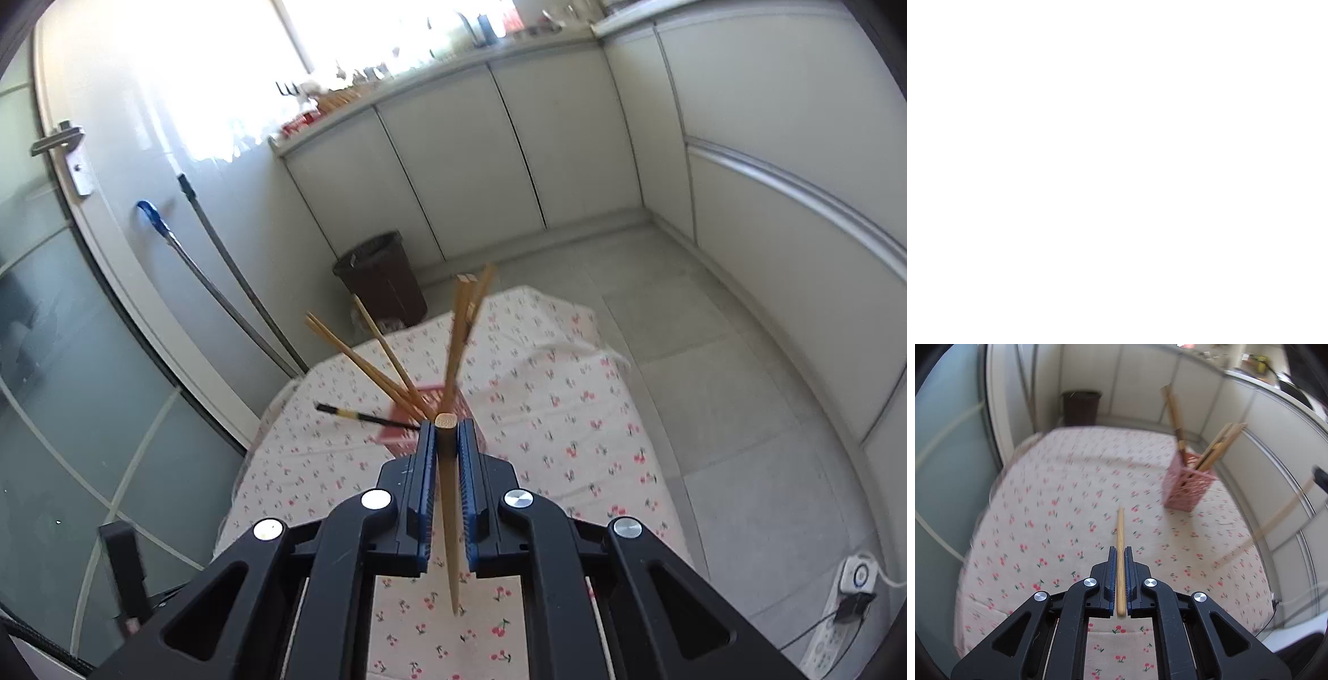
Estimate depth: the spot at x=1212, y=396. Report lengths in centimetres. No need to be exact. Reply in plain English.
86 centimetres.
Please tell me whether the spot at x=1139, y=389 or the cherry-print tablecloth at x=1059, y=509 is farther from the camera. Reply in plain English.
The more distant is the spot at x=1139, y=389.
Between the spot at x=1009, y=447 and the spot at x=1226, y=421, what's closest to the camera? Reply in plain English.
The spot at x=1009, y=447 sits closer.
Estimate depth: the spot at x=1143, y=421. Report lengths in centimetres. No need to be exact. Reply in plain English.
112 centimetres from the camera.
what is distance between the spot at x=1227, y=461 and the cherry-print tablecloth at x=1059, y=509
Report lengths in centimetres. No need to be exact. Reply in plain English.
It's about 111 centimetres.
